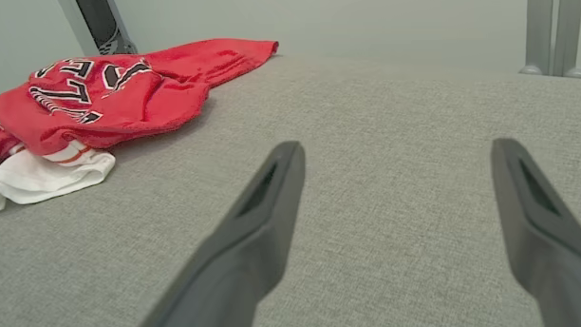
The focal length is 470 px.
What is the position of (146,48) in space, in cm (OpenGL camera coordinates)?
(-34.7, 28.5, -120.6)

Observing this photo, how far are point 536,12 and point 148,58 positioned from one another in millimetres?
541

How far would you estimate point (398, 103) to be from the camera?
397 mm

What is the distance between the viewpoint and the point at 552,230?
76 millimetres

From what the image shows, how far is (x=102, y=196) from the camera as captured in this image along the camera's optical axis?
384mm

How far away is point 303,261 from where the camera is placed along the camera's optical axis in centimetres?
27.5

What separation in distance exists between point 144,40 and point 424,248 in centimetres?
108.5

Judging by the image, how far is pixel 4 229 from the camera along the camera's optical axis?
1.274 ft

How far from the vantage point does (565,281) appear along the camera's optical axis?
0.225 feet

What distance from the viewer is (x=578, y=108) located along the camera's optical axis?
331 millimetres

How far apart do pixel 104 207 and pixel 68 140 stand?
0.072 m

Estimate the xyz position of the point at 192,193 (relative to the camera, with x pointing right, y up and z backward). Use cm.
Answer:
(-6.8, -2.0, -35.6)

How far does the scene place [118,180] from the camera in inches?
15.57

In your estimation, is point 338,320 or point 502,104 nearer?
point 338,320

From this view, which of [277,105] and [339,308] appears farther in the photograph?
[277,105]

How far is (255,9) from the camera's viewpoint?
935 millimetres

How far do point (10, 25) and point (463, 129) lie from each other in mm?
837

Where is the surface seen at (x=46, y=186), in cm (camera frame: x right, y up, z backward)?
(-19.0, -1.7, -41.2)

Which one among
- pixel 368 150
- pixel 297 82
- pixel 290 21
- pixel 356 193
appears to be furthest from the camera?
pixel 290 21

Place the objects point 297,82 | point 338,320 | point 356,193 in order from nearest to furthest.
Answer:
1. point 338,320
2. point 356,193
3. point 297,82

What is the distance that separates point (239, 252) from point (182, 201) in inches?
10.88

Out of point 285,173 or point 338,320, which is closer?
point 285,173

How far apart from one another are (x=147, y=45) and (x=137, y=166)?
0.873m
